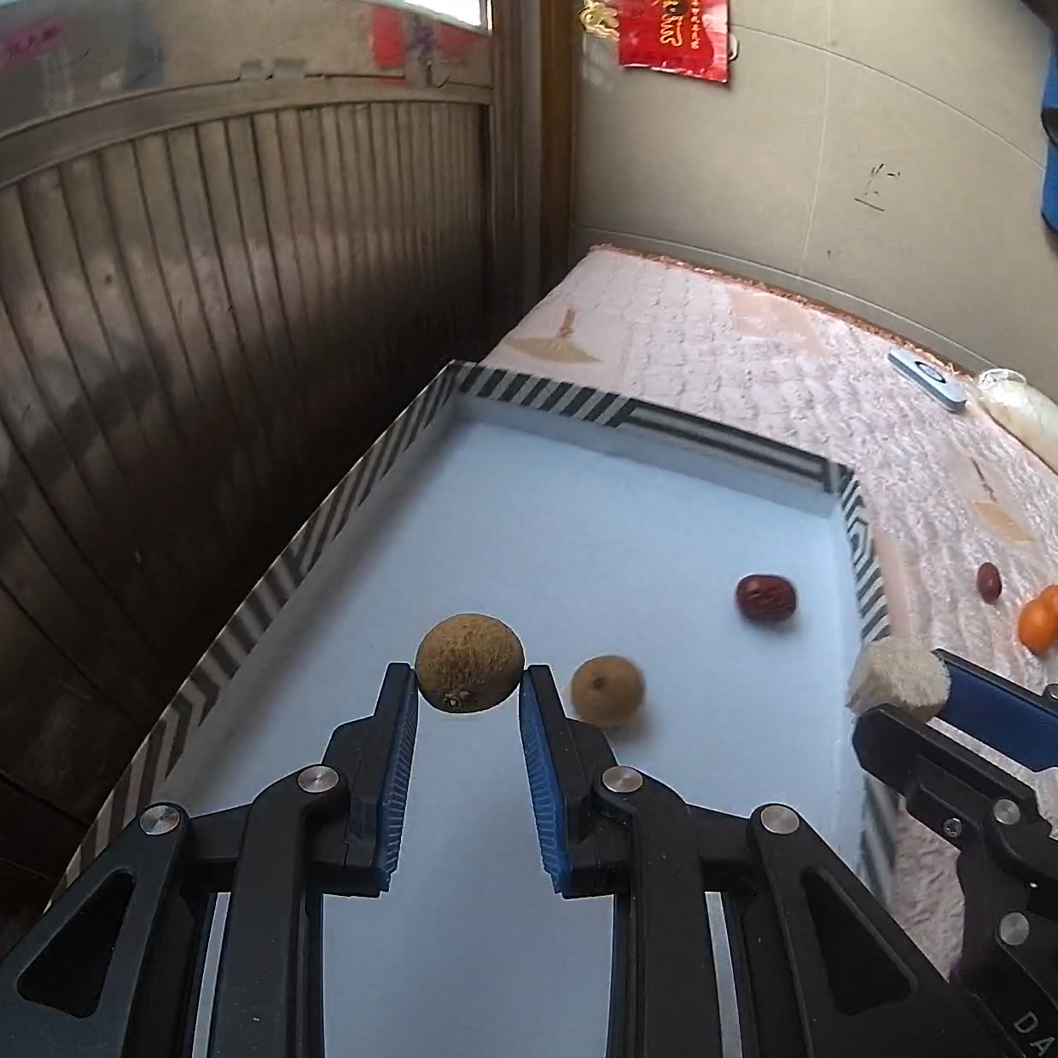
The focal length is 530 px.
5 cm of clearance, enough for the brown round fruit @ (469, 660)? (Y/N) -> Y.
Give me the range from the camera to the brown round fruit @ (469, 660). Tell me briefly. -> Depth: 11.4 cm.
